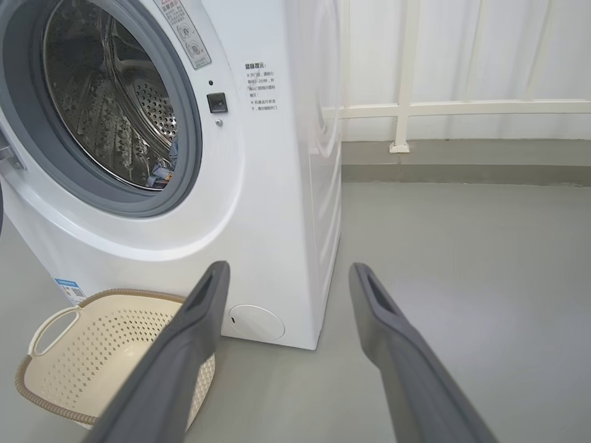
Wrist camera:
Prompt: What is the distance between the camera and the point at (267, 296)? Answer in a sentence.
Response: I'd estimate 47.0 centimetres.

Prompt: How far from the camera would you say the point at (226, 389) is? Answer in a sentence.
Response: The camera is 50.3 centimetres from the point at (226, 389).

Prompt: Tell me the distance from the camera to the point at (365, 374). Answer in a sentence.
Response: It's 50.7 centimetres away.

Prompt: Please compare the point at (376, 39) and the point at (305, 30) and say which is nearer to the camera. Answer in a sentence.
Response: It looks like the point at (305, 30) is nearer.

